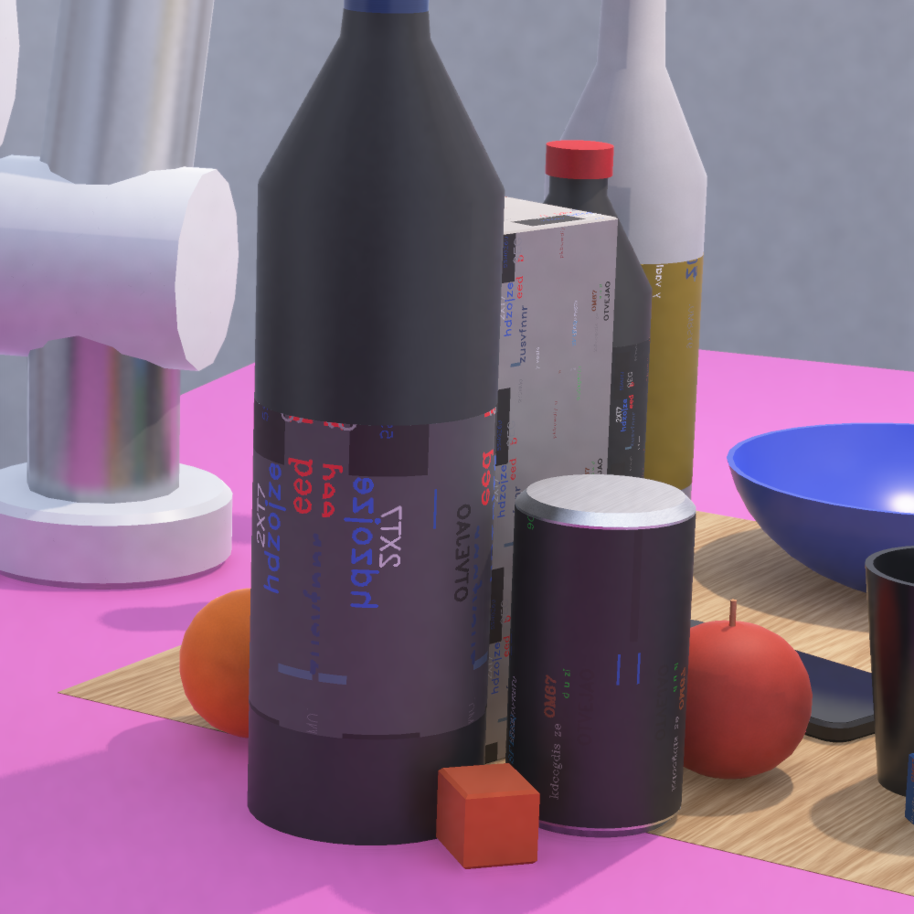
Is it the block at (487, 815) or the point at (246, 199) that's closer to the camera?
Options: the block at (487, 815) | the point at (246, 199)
the block at (487, 815)
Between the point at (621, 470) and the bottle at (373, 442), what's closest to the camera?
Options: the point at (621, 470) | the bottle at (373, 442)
the bottle at (373, 442)
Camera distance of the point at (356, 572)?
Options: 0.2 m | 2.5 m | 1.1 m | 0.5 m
1.1 m
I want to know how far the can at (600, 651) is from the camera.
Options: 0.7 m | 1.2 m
1.2 m
